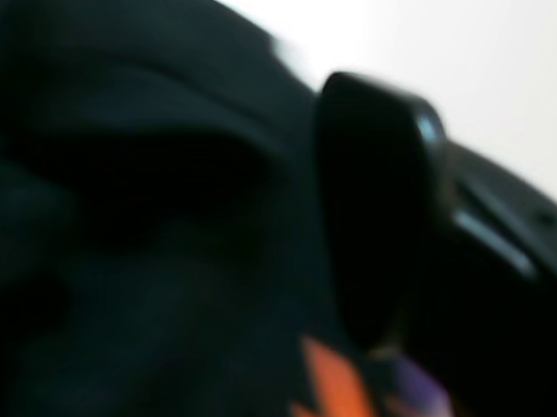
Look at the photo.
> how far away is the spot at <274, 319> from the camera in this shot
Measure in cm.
Somewhere near 21.2 cm.
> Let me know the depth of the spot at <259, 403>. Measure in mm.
About 205 mm.
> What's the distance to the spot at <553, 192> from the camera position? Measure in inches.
That's 10.2 in.
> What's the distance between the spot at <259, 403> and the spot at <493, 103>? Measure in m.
0.139 m
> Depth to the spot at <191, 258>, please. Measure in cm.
Depth: 20.5 cm.
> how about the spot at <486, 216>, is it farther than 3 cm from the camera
Yes
